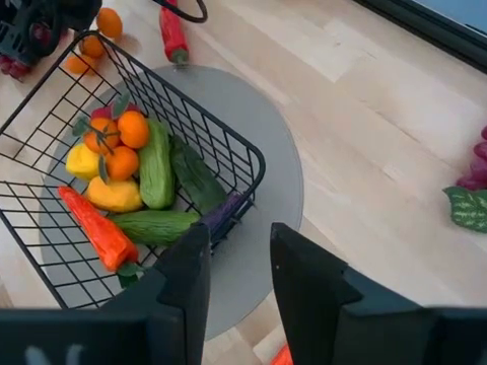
Question: Pulling the leaf at (481, 209) toward the side edge of the photo it's farthest from: right or left?
Answer: Left.

Question: To bring the small red pepper at (172, 35) horizontally closer to the leaf at (481, 209), is moving it rightward in the image the wrong way?
Answer: No.

Question: If the picture loses rows of pixels from its bottom, does the small red pepper at (172, 35) outlast the carrot at (98, 228)?
Answer: Yes.

Question: To keep a tool well away from the small red pepper at (172, 35), on which side of the carrot at (98, 228) should it wait, left or right in the image?
Answer: Left.

Question: Scanning this photo from bottom to top, which of the small red pepper at (172, 35) or the carrot at (98, 228) do you reach last?
Answer: The small red pepper.

